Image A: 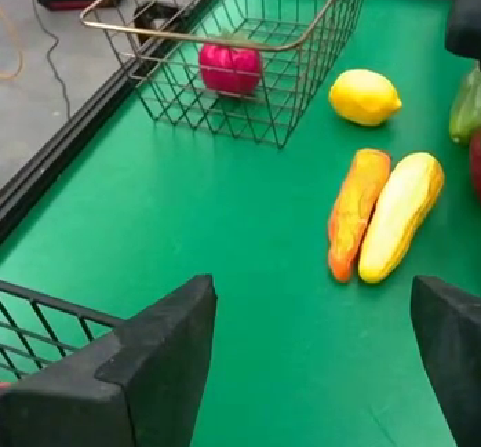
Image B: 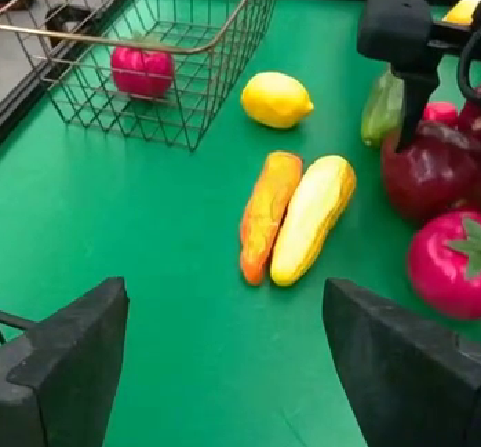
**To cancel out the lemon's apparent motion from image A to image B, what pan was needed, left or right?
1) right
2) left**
2) left

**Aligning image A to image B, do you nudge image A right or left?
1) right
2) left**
2) left

